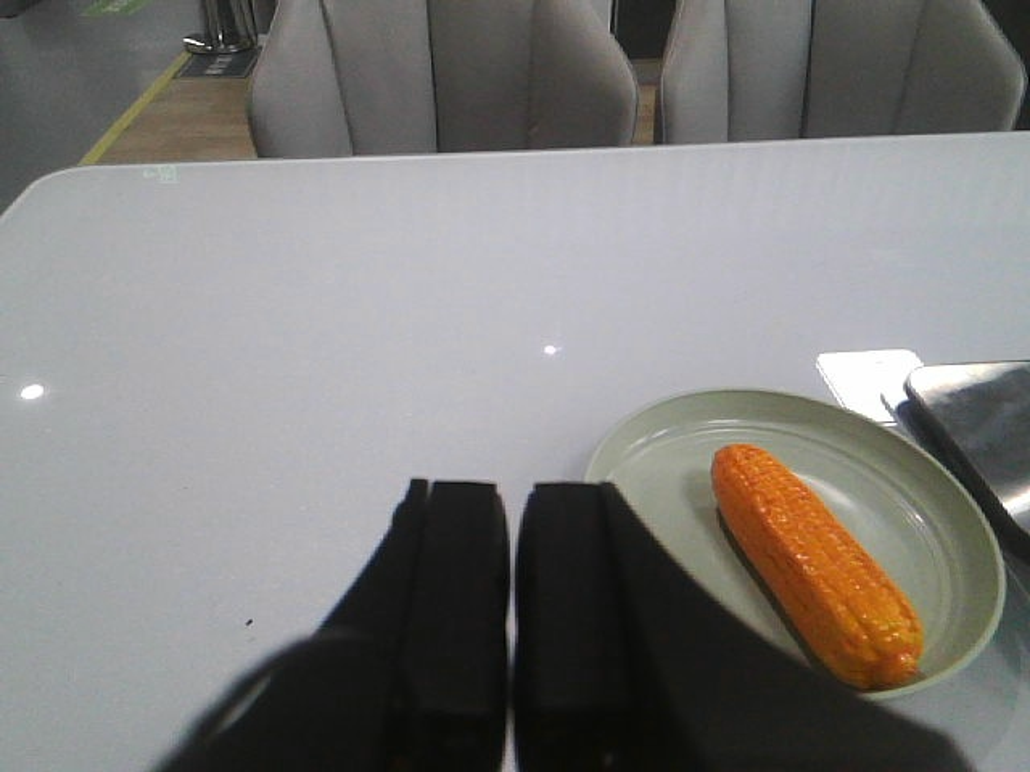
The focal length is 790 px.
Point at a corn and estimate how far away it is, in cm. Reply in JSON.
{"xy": [839, 599], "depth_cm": 33.6}
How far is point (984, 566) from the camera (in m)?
0.372
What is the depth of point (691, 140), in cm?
108.3
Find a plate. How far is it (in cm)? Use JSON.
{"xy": [918, 521], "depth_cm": 41.4}
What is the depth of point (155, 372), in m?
0.547
